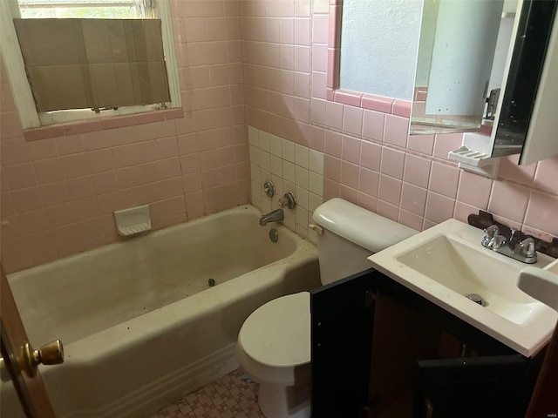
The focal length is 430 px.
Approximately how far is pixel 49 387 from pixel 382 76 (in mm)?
1584

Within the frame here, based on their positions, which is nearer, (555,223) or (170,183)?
(555,223)

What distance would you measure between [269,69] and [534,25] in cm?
130

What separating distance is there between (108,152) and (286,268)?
0.98 m

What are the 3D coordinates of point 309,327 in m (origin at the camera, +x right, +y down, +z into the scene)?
(0.11, 0.44, 1.57)

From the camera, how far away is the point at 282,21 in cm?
185

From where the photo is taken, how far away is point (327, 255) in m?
1.70

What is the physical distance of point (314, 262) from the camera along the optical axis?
6.55 feet

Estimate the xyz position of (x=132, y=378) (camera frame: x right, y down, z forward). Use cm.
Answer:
(-56, 65, 164)

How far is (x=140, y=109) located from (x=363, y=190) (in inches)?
44.1

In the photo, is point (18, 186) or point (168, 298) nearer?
point (18, 186)

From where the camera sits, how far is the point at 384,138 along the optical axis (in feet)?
5.08

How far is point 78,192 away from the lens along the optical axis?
6.46 feet

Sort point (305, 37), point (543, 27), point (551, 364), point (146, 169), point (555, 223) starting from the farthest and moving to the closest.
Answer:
point (146, 169) > point (305, 37) > point (555, 223) > point (543, 27) > point (551, 364)

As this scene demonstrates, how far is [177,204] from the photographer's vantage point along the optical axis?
2.28 meters

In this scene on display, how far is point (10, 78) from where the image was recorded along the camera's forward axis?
5.51 feet

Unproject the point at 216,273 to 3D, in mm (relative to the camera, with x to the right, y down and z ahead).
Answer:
(-356, 366, 2434)

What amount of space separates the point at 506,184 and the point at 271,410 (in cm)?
117

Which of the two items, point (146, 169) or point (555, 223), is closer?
point (555, 223)

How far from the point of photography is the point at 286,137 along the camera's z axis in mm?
2039

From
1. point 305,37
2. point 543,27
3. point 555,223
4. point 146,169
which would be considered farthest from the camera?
point 146,169

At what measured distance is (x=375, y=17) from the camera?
1.46 metres

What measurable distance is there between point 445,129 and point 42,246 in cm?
177
